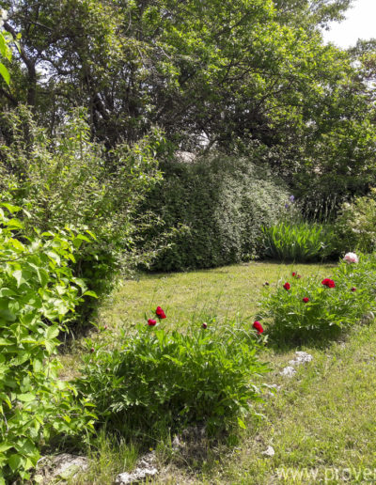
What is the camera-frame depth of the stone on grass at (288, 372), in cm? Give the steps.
Opposite edges: (280, 372), (296, 372)
Actual size across the view: about 12.9 cm
Apparent size = 296 - 280 = 16 px
Focal length: about 360 px
Distance from the camera = focal length * actual size / apparent size = 360 * 12.9 / 16 = 290.2 cm
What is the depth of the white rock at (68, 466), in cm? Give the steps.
Opposite edges: (54, 463), (88, 463)
Actual size across the view: about 18.2 cm
Apparent size = 88 - 54 = 34 px
Distance from the camera = focal length * actual size / apparent size = 360 * 18.2 / 34 = 192.7 cm
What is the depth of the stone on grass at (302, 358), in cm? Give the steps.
Opposite edges: (289, 361), (311, 361)
Actual size across the view: about 20.2 cm
Apparent size = 311 - 289 = 22 px
Distance from the camera = focal length * actual size / apparent size = 360 * 20.2 / 22 = 330.5 cm
